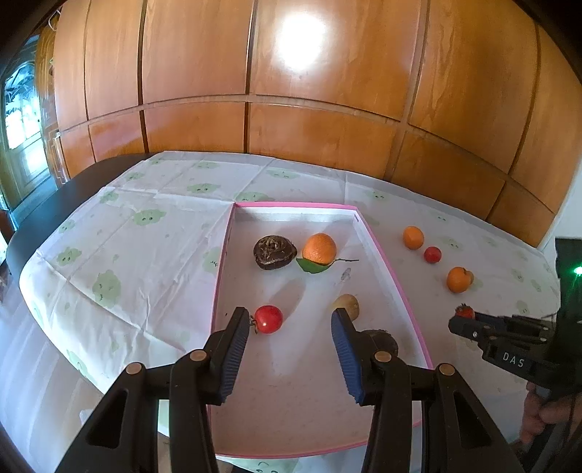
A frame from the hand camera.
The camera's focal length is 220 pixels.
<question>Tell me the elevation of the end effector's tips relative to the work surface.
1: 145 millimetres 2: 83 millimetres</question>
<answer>2</answer>
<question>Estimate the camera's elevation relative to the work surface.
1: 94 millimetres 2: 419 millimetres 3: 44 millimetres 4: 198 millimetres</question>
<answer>4</answer>
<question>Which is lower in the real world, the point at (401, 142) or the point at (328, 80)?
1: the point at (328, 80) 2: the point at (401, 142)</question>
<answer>2</answer>
